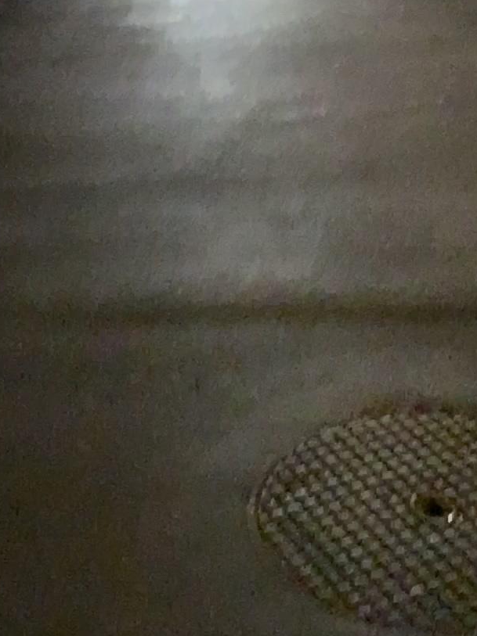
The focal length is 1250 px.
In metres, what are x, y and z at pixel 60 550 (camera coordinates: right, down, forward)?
(-0.33, 0.43, 2.35)

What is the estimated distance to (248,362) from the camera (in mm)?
2937

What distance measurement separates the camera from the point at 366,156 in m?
4.14

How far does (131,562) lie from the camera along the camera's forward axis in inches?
91.0

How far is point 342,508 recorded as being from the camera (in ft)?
7.93

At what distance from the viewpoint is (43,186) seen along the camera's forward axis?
4.05 m

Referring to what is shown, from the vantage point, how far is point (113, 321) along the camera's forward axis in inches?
124

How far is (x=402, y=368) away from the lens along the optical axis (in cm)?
288

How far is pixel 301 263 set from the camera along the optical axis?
11.2ft

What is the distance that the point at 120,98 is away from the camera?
4.82 m
